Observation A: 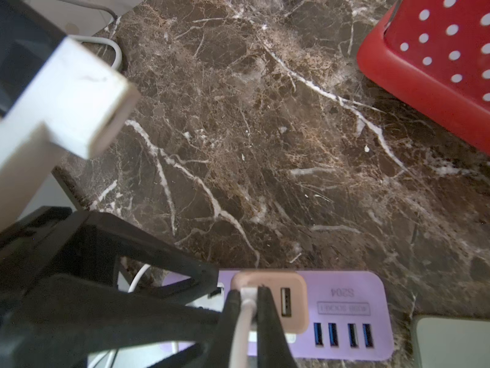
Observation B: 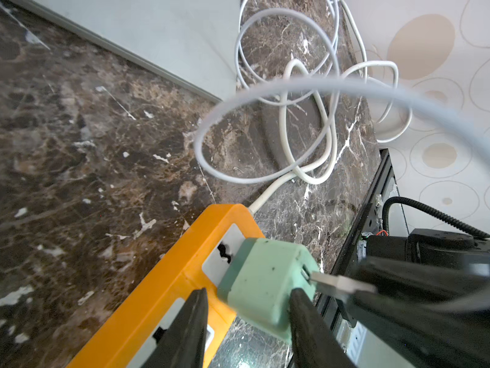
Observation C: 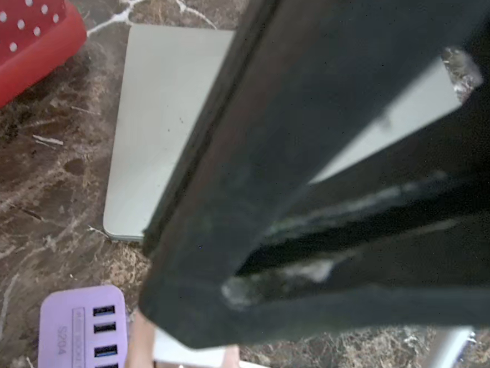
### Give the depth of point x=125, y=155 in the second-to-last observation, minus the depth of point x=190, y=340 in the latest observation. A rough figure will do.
0.06m

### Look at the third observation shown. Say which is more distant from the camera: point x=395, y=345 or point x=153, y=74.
Point x=153, y=74

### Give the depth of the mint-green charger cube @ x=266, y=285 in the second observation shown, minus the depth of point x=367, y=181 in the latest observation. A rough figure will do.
0.03m

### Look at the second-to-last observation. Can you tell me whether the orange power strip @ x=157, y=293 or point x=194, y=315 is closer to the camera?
Point x=194, y=315

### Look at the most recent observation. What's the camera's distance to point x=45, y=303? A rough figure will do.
0.19m

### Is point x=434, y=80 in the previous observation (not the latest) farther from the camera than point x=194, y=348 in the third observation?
Yep

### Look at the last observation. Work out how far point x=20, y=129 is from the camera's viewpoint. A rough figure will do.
0.29m

